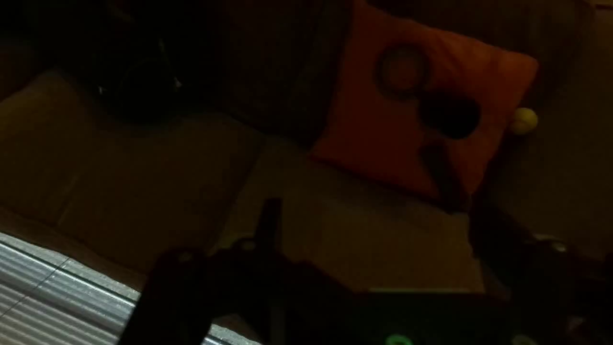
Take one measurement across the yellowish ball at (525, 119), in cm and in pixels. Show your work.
Actual size ≈ 6.0 cm
Edge pixels: (519, 135), (529, 109)
Apparent size = √((529 − 519)² + (135 − 109)²) = 28 px
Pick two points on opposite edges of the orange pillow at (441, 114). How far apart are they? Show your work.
Actual size ≈ 38.4 cm
Edge pixels: (337, 80), (502, 135)
Apparent size = √((502 − 337)² + (135 − 80)²) = 174 px
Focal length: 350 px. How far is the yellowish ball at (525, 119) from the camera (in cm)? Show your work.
Distance = focal length × actual size / apparent size = 350 × 6.0 / 28 = 75.0 cm
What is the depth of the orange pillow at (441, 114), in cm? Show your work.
Distance = focal length × actual size / apparent size = 350 × 38.4 / 174 = 77.2 cm
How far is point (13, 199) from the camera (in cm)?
72.6
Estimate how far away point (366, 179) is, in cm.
90.5
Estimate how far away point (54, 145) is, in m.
0.801
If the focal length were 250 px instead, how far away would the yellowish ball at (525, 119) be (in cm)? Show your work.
Distance = focal length × actual size / apparent size = 250 × 6.0 / 28 = 53.6 cm
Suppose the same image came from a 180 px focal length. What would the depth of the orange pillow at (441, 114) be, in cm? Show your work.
Distance = focal length × actual size / apparent size = 180 × 38.4 / 174 = 39.7 cm
